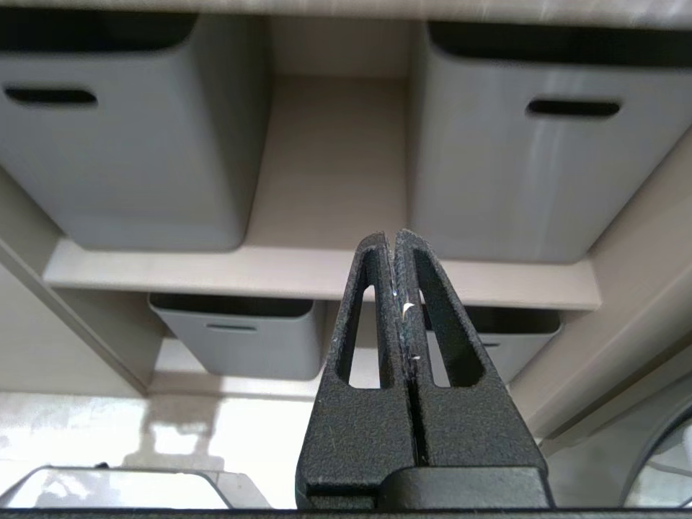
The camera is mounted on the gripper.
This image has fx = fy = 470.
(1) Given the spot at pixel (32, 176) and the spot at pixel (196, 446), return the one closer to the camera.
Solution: spot at pixel (32, 176)
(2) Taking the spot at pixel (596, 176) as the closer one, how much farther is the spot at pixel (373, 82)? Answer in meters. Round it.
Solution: 0.36
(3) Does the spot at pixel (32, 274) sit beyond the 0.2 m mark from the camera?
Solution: yes
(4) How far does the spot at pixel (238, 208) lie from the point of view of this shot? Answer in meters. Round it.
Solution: 0.56
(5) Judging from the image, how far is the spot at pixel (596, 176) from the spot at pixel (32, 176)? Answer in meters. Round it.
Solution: 0.56
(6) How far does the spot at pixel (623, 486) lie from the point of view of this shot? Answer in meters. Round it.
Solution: 0.49
